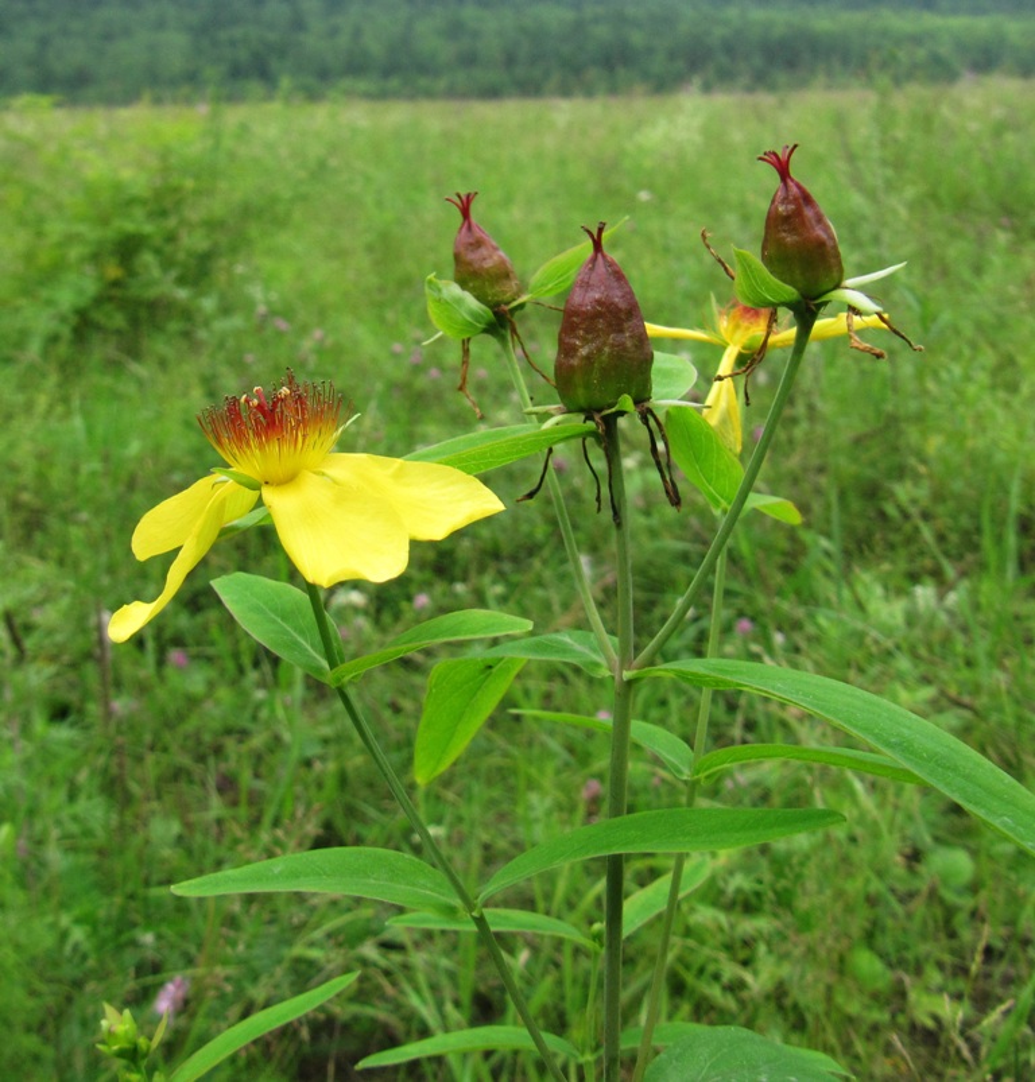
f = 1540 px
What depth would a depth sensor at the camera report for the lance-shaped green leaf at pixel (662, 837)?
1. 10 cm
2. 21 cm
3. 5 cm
2. 21 cm

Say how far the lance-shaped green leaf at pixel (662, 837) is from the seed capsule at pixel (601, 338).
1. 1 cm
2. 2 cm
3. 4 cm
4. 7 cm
4. 7 cm

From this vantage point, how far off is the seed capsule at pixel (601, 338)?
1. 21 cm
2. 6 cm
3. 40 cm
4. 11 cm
1. 21 cm

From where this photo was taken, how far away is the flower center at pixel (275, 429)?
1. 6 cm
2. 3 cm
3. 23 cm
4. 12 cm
3. 23 cm

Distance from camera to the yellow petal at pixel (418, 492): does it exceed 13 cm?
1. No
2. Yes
2. Yes

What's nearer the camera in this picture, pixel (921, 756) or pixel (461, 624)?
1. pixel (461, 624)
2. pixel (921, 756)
2. pixel (921, 756)

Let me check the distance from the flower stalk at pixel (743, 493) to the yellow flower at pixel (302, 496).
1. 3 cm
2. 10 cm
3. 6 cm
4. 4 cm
3. 6 cm

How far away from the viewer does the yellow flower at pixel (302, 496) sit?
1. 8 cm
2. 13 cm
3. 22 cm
3. 22 cm

